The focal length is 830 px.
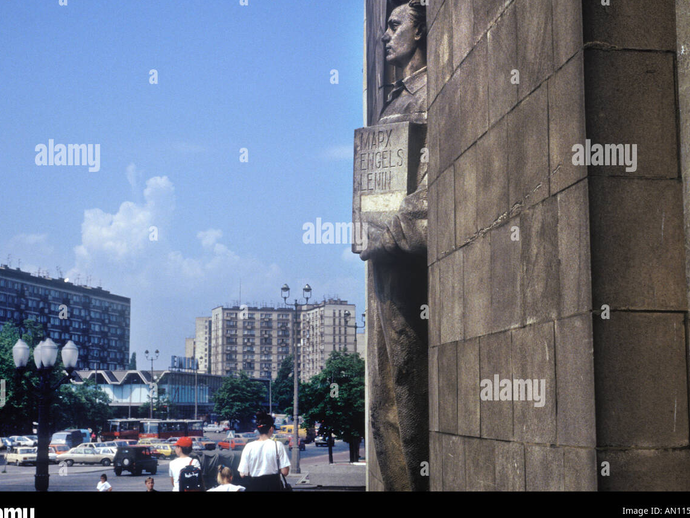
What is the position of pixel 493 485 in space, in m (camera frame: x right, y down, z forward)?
(1.09, 1.66, 6.08)

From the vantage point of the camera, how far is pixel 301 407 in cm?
3742

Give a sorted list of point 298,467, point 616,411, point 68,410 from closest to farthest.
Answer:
point 616,411 < point 298,467 < point 68,410

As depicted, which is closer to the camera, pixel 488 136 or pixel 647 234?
pixel 647 234

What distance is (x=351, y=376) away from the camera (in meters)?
36.3

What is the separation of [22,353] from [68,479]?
23.3 metres

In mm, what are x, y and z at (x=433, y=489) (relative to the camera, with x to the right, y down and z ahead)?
(832, 2169, 7771)

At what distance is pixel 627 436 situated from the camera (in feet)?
14.8

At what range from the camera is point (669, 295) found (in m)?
4.70

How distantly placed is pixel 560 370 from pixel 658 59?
1932 millimetres

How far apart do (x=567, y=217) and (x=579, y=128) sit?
1.76 feet

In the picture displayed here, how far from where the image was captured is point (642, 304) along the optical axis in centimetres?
466

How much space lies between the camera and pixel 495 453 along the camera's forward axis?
608 centimetres

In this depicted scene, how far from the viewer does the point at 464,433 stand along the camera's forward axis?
6.78 meters

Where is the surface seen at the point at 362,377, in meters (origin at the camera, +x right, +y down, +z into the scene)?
(0.77, 5.21, 36.49)

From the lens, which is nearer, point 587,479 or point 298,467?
point 587,479

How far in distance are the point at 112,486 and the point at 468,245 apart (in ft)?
91.1

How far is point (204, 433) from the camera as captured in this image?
75475 mm

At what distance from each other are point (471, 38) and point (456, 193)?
1.32m

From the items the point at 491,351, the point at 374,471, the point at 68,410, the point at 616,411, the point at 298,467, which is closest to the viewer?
the point at 616,411

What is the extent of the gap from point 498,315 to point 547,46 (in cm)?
195

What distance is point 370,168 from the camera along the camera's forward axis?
10603 mm

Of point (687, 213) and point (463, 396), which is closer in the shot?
point (687, 213)
